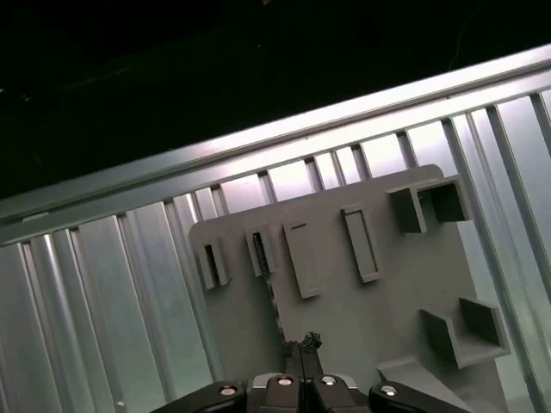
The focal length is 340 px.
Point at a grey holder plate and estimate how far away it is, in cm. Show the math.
Position in the image: (355, 280)
Edges: (219, 350), (473, 286)
Apparent size = sqrt((473 - 219)^2 + (350 - 286)^2) = 262 px
Actual size ≈ 20.5 cm
Depth = focal length * actual size / apparent size = 340 * 20.5 / 262 = 26.6 cm
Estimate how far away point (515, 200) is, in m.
0.278
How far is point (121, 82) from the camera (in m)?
0.996
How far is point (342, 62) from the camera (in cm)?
103.0
